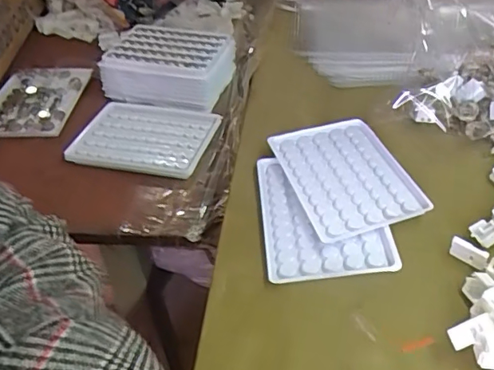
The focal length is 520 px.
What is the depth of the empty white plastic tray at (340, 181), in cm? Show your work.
Edges: (267, 138), (433, 207)
Real size ≈ 15.0 cm
Apparent size = sqrt((433 - 267)^2 + (207 - 138)^2) = 180 px
Depth = focal length * real size / apparent size = 520 * 15.0 / 180 = 43.3 cm
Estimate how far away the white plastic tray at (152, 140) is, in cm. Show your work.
Edges: (63, 156), (222, 117)
Real size ≈ 16.8 cm
Apparent size = sqrt((222 - 63)^2 + (156 - 117)^2) = 164 px
Depth = focal length * real size / apparent size = 520 * 16.8 / 164 = 53.3 cm
